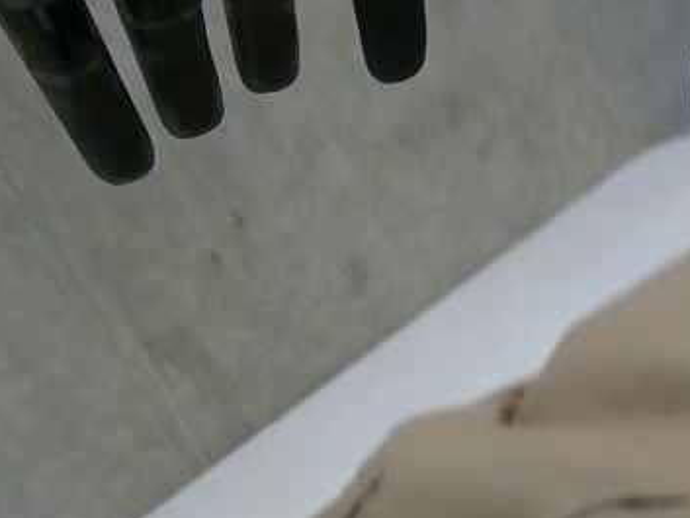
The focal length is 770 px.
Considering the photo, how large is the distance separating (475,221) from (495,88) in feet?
0.475

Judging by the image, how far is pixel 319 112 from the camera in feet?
2.384

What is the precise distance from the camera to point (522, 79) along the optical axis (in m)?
0.841

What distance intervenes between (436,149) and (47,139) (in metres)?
0.363

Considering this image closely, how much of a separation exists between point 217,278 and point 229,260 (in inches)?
0.74

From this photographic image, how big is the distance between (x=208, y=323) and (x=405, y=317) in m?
0.197

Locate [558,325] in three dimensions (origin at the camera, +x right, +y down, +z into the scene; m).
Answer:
(0.164, 0.051, 0.578)

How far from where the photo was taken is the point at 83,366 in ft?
2.030

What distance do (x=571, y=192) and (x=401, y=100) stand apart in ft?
0.780

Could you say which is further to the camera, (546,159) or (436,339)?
(546,159)

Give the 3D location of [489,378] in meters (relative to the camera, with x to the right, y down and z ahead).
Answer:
(0.107, 0.088, 0.554)

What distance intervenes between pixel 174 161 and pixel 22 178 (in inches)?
4.67

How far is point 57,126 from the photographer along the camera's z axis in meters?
0.623

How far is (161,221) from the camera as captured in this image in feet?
2.146

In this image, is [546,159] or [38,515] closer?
[38,515]

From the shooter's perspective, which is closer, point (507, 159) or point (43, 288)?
point (43, 288)

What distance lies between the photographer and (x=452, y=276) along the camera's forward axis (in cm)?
78.3

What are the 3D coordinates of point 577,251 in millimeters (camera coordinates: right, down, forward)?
(216, -7, 701)

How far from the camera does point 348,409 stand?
0.633 metres

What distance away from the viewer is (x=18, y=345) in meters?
0.599

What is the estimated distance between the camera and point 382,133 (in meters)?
0.755
